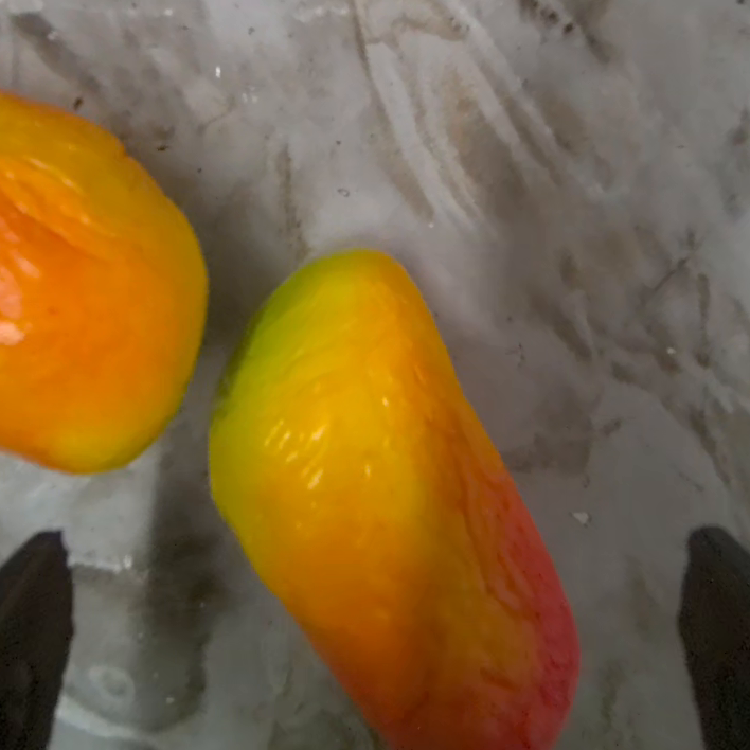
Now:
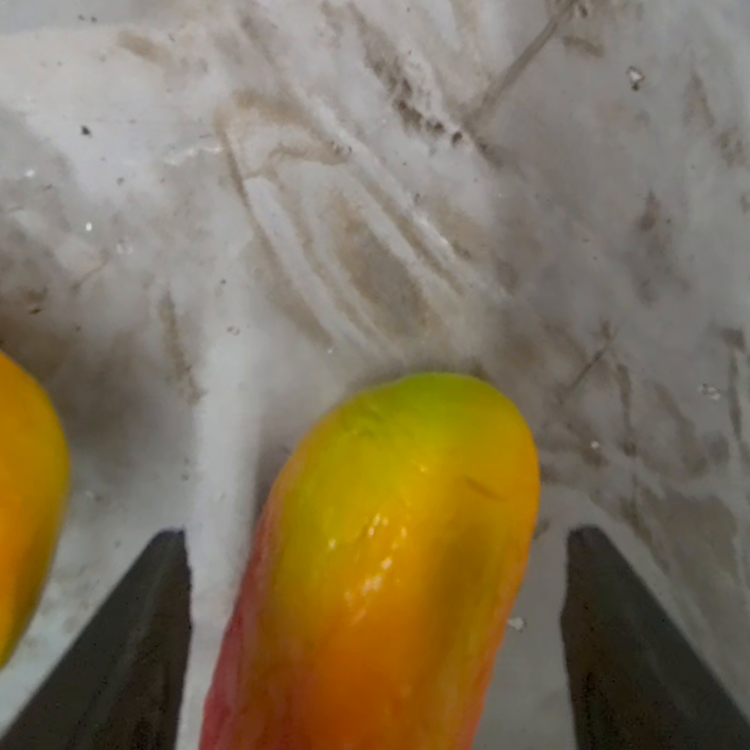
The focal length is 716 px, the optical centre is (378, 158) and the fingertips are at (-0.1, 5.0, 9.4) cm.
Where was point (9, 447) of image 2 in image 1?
[167, 237]
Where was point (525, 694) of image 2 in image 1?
[584, 583]
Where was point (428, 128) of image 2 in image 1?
[542, 16]
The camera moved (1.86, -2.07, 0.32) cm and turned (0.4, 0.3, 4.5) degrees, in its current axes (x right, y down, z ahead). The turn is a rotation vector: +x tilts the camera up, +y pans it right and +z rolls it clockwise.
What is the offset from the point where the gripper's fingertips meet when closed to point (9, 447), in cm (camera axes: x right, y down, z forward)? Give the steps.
In image 1: (167, 237)
Lens distortion: small
Without the rotation = (167, 237) rotated by (-0.4, -0.3, -4.5) degrees = (170, 259)
Shift in y = 259 − 447 = -188 px
Pixels from centre = 259 − 158 = 101 px
Depth = (focal length × move down − pixels from centre × move ahead) ÷ shift = (716 × (-2.07) − 101 × 0.32) ÷ (-188) = (-1482.12 − 32.32) ÷ (-188) = -1514.44 ÷ (-188) = 8.1 cm
Right of the camera ≈ -4.1 cm
Down from the camera ≈ 3.0 cm
Offset = (right, down, depth) − fingertips = (-4.1, 3.0, 8.1) − (-0.1, 5.0, 9.4) = (-4.0, -2.0, -1.3) cm
Between the fingers? no
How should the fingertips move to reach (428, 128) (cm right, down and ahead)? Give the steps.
In image 1: (542, 16)
Lens distortion: small
Without the rotation = (542, 16) rotated by (-0.4, -0.3, -4.5) degrees = (526, 9)
Shift in y = 9 − 128 = -119 px
Pixels from centre = 9 − 158 = -149 px
Depth = (focal length × move down − pixels from centre × move ahead) ÷ shift = (716 × (-2.07) − (-149) × 0.32) ÷ (-119) = (-1482.12 − (-47.68)) ÷ (-119) = -1434.44 ÷ (-119) = 12.1 cm
Right of the camera = (x − centre x) × depth ÷ focal length = (428 − 378) × 12.1 ÷ 716 = 0.8 cm
Down from the camera = (y − centre y) × depth ÷ focal length = (128 − 158) × 12.1 ÷ 716 = -0.5 cm
Offset = (right, down, depth) − fingertips = (0.8, -0.5, 12.1) − (-0.1, 5.0, 9.4) = (0.9, -5.5, 2.7) cm
Between the fingers? no
